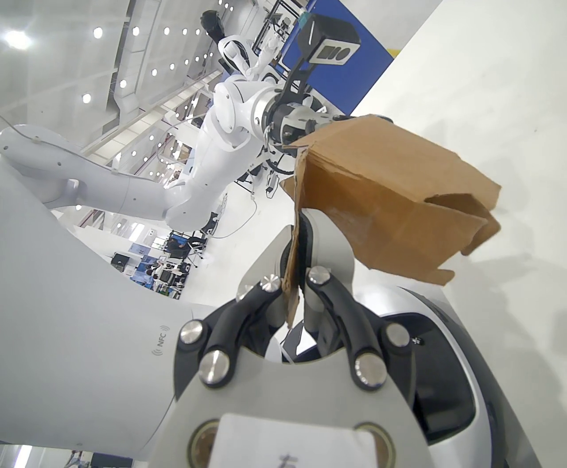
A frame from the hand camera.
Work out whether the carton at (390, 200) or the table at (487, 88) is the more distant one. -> The table is further away.
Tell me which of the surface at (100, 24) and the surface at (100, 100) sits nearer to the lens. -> Looks like the surface at (100, 24).
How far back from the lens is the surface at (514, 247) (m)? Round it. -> About 0.2 m.
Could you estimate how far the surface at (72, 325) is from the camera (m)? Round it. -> The depth is 0.2 m.
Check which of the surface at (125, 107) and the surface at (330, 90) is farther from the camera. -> The surface at (125, 107) is the farther one.
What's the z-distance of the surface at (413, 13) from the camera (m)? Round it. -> I'd say 1.8 m.
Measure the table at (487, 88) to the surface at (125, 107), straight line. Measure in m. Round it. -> About 6.3 m apart.
